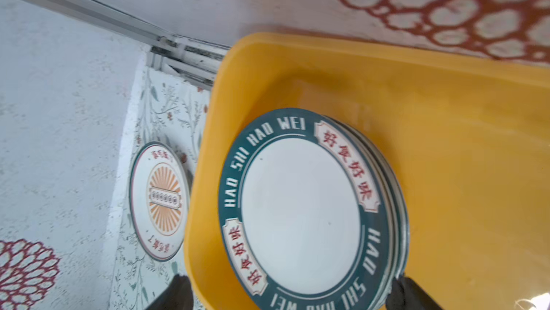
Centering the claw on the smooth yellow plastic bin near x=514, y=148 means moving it 0.150 m right and 0.016 m up.
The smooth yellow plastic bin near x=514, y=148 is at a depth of 0.165 m.
